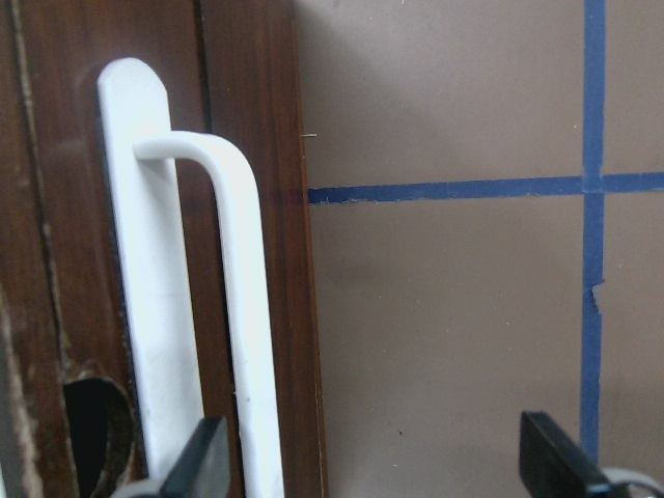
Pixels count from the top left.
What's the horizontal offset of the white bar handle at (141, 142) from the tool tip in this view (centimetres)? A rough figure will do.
left: 7 centimetres

